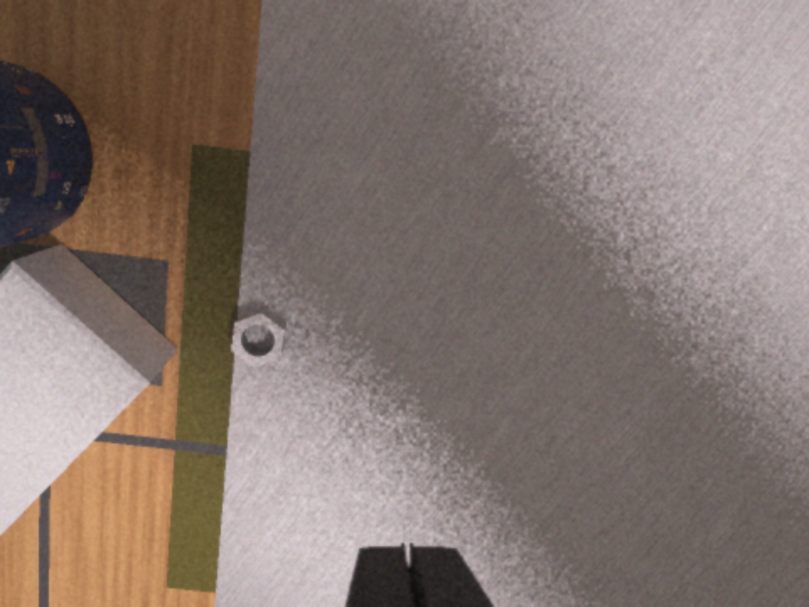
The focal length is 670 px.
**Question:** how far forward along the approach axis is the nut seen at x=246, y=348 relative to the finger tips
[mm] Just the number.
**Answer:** 115

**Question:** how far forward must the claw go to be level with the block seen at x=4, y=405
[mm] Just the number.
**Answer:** 87

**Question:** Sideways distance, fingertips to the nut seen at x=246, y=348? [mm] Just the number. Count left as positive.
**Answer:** 42

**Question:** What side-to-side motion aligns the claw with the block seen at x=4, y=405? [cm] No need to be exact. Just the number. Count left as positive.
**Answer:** 11

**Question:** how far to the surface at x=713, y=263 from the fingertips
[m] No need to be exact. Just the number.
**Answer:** 0.16

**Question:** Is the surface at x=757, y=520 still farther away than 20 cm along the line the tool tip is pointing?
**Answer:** nope

